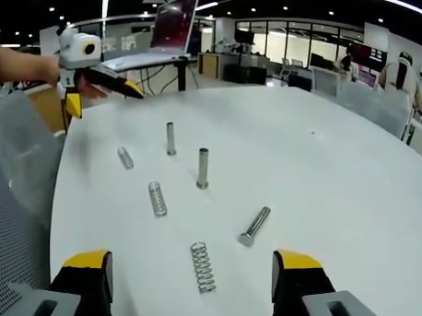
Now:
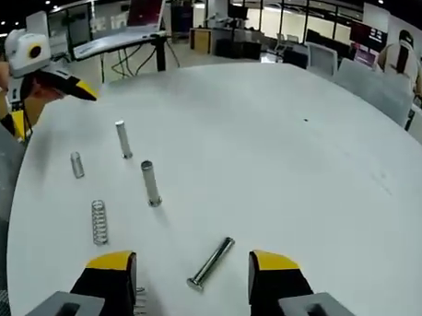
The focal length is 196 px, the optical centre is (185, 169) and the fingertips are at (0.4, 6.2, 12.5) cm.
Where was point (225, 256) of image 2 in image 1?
[265, 220]
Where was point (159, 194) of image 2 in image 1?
[206, 179]
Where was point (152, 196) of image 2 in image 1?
[202, 179]
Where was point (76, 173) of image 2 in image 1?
[126, 164]
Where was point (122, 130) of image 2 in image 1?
[170, 129]
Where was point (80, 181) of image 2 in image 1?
[130, 171]
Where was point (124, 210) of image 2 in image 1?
[176, 191]
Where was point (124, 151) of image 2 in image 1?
[169, 148]
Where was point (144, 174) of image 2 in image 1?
[200, 158]
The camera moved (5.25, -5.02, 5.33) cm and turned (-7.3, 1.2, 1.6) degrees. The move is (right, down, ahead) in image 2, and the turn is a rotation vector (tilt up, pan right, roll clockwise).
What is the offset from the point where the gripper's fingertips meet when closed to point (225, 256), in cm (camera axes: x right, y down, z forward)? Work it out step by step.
In image 1: (265, 220)
Lens distortion: small
With the camera's turn undone = (265, 220) rotated by (7.3, -1.2, -1.6) degrees = (259, 192)
Disparity in y = 192 − 256 = -64 px
Pixels from centre = 192 − 169 = 23 px
Depth = (focal length × move down − pixels from centre × move ahead) ÷ disparity = (196 × (-5.02) − 23 × 5.33) ÷ (-64) = (-983.92 − 122.59) ÷ (-64) = -1106.51 ÷ (-64) = 17.3 cm
Right of the camera ≈ 3.8 cm
Down from the camera ≈ 8.4 cm
From the fingertips = (right, down, depth) − fingertips = (3.8, 8.4, 17.3) − (0.4, 6.2, 12.5) = (3.4, 2.2, 4.8) cm
Would closing now pinch that exact spot? no
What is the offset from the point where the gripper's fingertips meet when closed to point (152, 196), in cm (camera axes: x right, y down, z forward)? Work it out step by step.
In image 1: (202, 179)
Lens distortion: small
With the camera's turn undone = (202, 179) rotated by (7.3, -1.2, -1.6) degrees = (198, 154)
Disparity in x = 198 − 152 = 46 px
Pixels from centre = 198 − 185 = 13 px
Depth = (focal length × move right − pixels from centre × move ahead) ÷ disparity = (196 × 5.25 − 13 × 5.33) ÷ 46 = (1029 − 69.29) ÷ 46 = 959.71 ÷ 46 = 20.9 cm
Right of the camera = (x − centre x) × depth ÷ focal length = (152 − 185) × 20.9 ÷ 196 = -3.5 cm
Down from the camera = (y − centre y) × depth ÷ focal length = (196 − 169) × 20.9 ÷ 196 = 2.9 cm
From the fingertips = (right, down, depth) − fingertips = (-3.5, 2.9, 20.9) − (0.4, 6.2, 12.5) = (-3.9, -3.3, 8.4) cm
Would closing now pinch that exact spot? no
